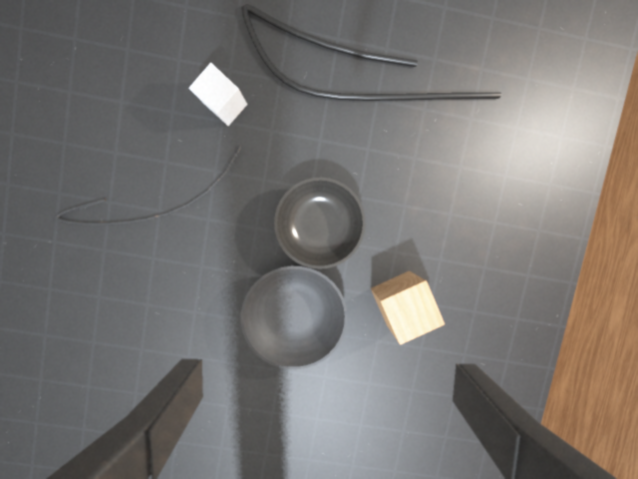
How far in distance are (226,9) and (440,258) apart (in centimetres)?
36.1

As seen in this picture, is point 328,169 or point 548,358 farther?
point 548,358

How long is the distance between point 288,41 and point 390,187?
19.3 centimetres

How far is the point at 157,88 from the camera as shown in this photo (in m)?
0.320

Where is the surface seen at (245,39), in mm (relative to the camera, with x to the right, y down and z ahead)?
(-79, -215, 319)

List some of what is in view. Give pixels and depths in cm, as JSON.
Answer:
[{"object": "block", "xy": [218, 94], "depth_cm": 28.2}, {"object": "cube", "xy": [407, 306], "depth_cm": 30.1}, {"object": "bowl", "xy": [320, 223], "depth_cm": 33.6}]

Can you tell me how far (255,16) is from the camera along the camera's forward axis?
317 millimetres

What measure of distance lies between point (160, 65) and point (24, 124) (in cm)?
16.0

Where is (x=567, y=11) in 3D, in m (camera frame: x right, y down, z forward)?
(0.275, -0.252, 0.328)

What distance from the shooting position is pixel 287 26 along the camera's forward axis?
313 mm

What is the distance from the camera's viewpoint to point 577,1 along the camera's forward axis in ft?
1.075

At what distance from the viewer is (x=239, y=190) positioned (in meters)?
0.334

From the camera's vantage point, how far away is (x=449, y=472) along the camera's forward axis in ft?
1.234

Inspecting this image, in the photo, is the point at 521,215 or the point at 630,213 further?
the point at 630,213

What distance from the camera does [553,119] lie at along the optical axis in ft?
1.112

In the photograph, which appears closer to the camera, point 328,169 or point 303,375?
point 328,169

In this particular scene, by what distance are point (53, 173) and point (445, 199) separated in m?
0.438

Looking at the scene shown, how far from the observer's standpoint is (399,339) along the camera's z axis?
304mm
